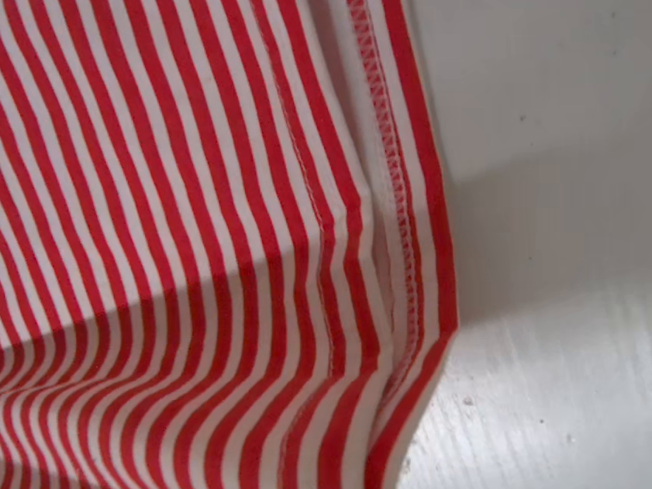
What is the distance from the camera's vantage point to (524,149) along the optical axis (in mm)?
130

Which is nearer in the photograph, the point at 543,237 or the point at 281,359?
the point at 543,237

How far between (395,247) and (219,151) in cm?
5.5

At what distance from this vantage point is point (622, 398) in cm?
13.1

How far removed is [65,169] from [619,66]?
0.510ft

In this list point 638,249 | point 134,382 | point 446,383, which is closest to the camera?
point 638,249

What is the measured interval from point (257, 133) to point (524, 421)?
0.348ft

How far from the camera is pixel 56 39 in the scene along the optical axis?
0.527 feet

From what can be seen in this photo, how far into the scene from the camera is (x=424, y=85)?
0.445 ft

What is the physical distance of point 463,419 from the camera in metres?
0.15

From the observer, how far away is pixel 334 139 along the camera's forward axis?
5.56 inches

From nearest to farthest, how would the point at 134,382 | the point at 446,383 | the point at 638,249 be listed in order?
the point at 638,249, the point at 446,383, the point at 134,382

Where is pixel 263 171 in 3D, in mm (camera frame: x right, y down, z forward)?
(-16, -18, 148)

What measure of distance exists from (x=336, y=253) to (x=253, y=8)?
63mm

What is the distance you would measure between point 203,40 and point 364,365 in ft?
0.31

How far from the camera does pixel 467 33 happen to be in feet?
0.43

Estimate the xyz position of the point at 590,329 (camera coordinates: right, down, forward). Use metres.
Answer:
(0.071, 0.021, 0.131)

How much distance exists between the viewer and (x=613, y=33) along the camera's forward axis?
0.12 meters

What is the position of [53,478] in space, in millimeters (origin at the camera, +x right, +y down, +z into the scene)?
(-98, 80, 193)

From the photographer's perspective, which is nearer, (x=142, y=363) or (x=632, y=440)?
(x=632, y=440)

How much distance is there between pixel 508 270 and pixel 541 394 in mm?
35

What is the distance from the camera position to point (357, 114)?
0.14 meters

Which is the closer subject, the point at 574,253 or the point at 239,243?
the point at 574,253
